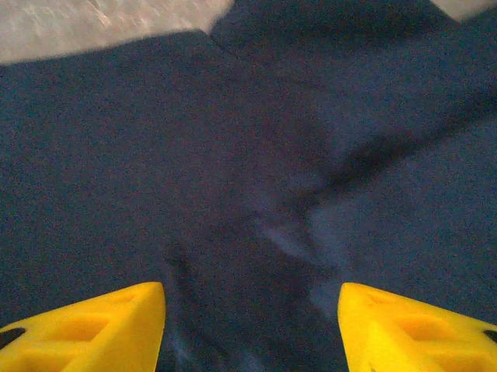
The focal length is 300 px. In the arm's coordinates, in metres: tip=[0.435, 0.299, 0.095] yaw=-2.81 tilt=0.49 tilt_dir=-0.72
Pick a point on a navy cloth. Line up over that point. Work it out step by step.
Navy cloth: pixel (234, 155)
Where the gripper would land: (286, 244)
Gap right in the image ≈ -0.029 m
Gap up in the image ≈ 0.047 m
Image right, in the arm's axes = (cos(yaw), sin(yaw)) = (cos(-2.81), sin(-2.81)) = (-0.946, -0.326)
Image up, in the arm's axes = (-sin(yaw), cos(yaw)) = (0.326, -0.946)
Move = gap right * image right + gap up * image up = -0.029 * (-0.946, -0.326) + 0.047 * (0.326, -0.946) = (0.043, -0.035) m
New position = tip + move = (0.435, 0.299) + (0.043, -0.035) = (0.478, 0.264) m
Distance to move = sqrt(0.043^2 + (-0.035)^2) = 0.055 m
Lined up before the move (within 0.02 m)? 0.055 >= 0.02, so no
